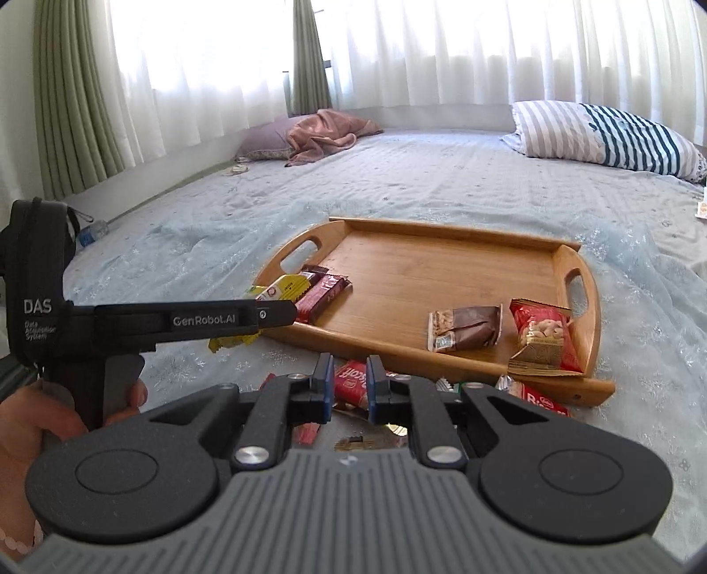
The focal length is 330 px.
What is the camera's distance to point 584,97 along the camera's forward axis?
106.2 centimetres

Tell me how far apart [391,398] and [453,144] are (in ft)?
4.184

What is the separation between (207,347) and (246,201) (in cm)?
50.4

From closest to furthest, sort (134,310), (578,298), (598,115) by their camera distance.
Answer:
1. (134,310)
2. (578,298)
3. (598,115)

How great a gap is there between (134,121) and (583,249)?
1.262 m

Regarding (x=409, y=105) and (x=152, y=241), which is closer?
(x=152, y=241)

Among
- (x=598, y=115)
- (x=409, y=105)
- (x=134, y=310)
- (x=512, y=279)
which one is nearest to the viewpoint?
(x=134, y=310)

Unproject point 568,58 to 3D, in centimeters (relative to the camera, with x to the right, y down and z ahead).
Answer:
(101.3, -104.5, 101.1)

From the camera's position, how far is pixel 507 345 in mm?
264

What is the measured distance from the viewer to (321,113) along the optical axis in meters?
1.418

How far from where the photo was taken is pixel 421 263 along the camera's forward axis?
400 mm

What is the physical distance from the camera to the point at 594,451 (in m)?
0.048

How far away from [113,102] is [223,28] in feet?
2.133

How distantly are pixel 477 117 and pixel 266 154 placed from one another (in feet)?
3.401

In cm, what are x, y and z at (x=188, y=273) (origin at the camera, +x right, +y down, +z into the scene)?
(-22.1, -1.2, 41.5)

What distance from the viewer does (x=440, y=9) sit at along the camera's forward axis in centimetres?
115.5

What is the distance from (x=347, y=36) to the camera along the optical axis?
1.415 meters

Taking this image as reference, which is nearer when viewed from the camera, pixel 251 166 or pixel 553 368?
pixel 553 368

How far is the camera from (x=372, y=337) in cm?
30.3

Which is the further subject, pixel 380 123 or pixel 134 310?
pixel 380 123

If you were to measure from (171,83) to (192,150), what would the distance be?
0.305m

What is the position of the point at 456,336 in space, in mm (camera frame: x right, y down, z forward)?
(91, 46, 271)

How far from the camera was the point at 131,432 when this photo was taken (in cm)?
5.5
